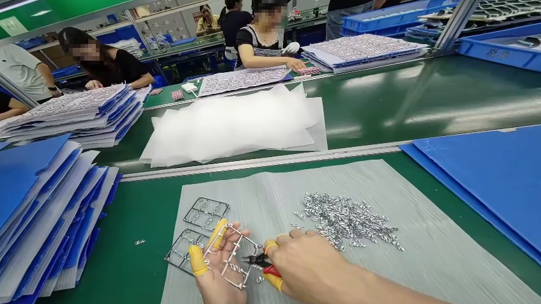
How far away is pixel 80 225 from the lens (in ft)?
1.196

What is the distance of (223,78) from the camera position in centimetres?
116.7

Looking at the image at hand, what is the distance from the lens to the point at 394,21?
1.375 m

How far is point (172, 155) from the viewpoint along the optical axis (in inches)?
23.81

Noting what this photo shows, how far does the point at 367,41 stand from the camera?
121.9cm

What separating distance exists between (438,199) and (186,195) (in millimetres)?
535

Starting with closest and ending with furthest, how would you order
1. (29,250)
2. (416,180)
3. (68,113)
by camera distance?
(29,250)
(416,180)
(68,113)

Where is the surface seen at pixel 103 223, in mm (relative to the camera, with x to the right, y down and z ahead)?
(-431, 252, 432)

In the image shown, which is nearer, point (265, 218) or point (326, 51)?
point (265, 218)

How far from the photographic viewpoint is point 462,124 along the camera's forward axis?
3.950ft

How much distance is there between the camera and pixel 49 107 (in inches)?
29.12

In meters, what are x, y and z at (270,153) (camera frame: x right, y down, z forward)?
(-0.005, 0.005, 0.598)

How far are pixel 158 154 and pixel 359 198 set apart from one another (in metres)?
0.585

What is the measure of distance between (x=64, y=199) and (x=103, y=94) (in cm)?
74.9

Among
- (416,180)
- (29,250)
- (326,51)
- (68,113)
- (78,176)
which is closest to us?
(29,250)

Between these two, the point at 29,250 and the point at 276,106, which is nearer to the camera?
the point at 29,250

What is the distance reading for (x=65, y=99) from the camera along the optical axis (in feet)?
2.601

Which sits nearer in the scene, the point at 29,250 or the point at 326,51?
the point at 29,250

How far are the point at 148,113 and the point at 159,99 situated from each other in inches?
7.62

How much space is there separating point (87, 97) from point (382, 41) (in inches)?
60.41

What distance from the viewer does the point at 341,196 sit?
479 mm

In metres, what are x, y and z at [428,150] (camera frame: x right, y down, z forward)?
(0.358, -0.005, 0.578)

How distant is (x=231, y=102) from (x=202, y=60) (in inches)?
148.73
